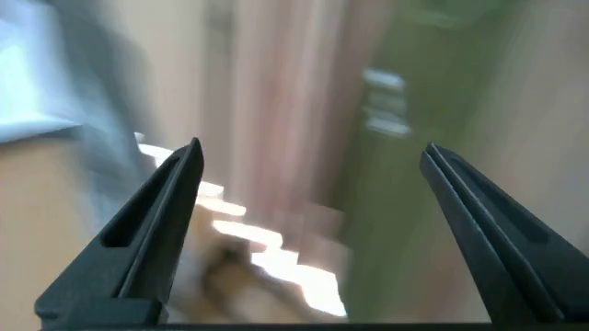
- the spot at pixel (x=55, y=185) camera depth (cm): 124
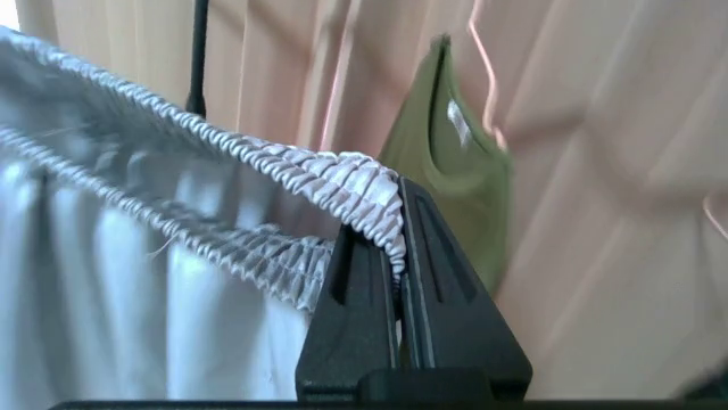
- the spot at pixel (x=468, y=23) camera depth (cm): 47
